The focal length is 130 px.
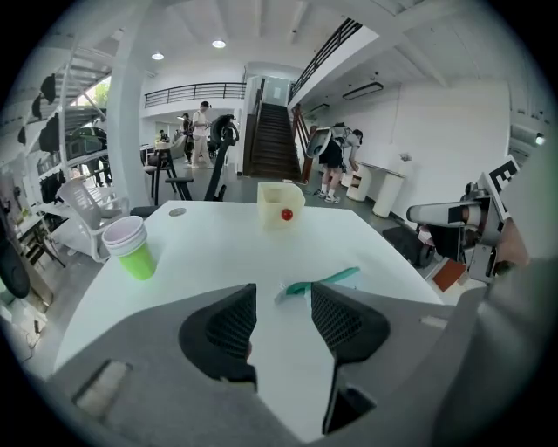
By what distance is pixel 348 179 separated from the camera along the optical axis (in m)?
2.870

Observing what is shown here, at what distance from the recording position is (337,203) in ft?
6.789

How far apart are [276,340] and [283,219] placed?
262 mm

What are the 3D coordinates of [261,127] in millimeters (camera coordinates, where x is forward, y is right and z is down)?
(3390, -587, -2682)

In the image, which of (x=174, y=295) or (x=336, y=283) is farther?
(x=336, y=283)

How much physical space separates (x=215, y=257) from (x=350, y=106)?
424.6 centimetres

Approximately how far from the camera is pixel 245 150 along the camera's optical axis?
2423mm

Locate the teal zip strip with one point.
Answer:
[325, 281]

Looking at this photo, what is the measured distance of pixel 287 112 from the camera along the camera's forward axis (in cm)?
414.0

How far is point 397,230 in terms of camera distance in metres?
1.204

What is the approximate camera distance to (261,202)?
35.0 centimetres

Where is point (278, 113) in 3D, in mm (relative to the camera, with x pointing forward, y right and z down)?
(3970, -93, -3812)

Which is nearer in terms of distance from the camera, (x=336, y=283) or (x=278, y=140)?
(x=336, y=283)

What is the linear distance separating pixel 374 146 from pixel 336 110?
6.262 ft

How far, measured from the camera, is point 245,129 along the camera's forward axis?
85.18 inches

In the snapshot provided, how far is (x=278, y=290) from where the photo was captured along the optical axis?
207 mm

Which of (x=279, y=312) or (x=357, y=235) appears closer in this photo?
(x=279, y=312)

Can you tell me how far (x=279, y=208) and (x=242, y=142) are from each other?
255.2 cm
